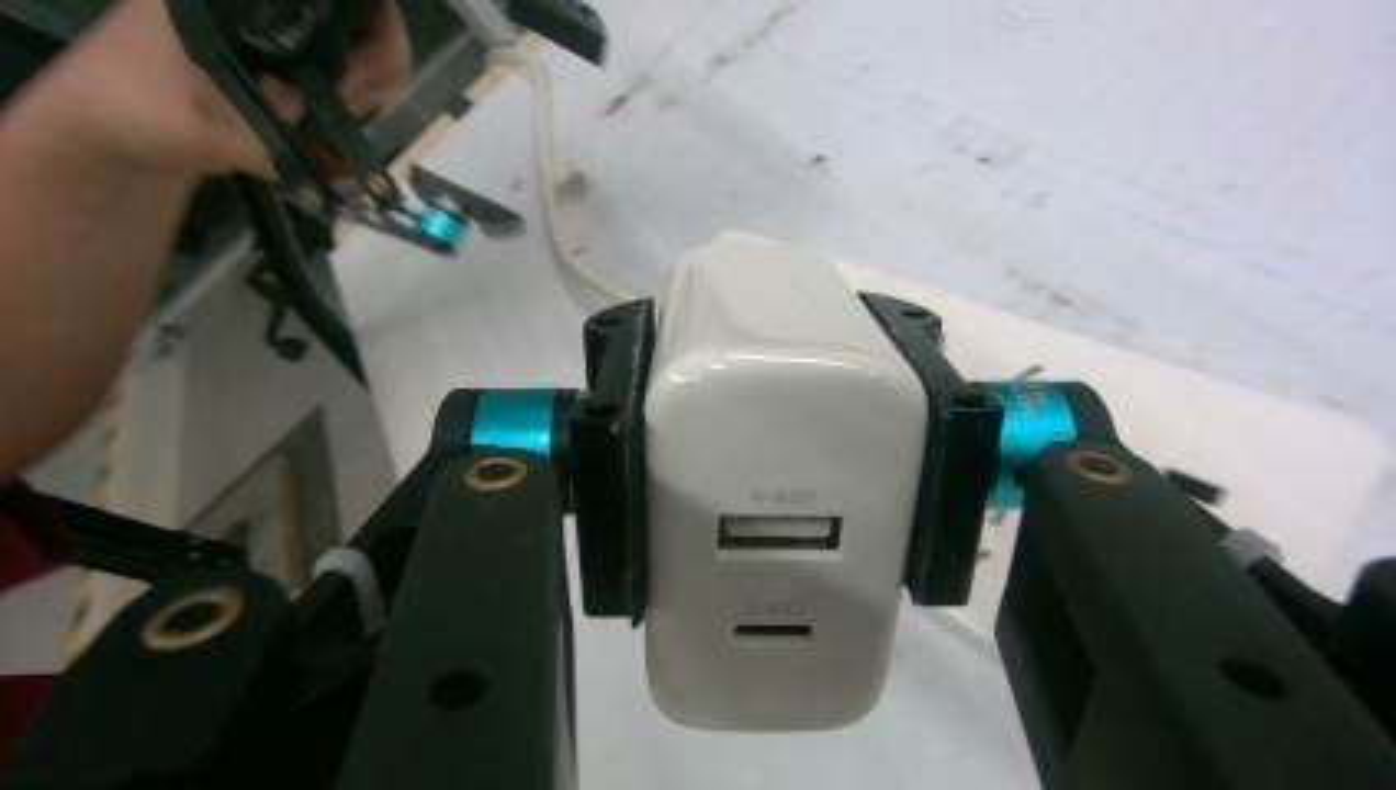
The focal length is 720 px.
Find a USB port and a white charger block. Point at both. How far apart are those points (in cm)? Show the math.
USB port: pixel (778, 534), depth ≈ 8.7 cm
White charger block: pixel (788, 396), depth ≈ 8.0 cm
Difference in the image plane ≈ 1.7 cm
Depth difference = 8.7 - 8.0 = 0.7 cm
Straight-line distance = √(difference in the image plane² + depth difference²) = √(1.7² + 0.7²) = 1.8 cm
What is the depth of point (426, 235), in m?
0.248
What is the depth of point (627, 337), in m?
0.101
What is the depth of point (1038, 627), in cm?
7.4
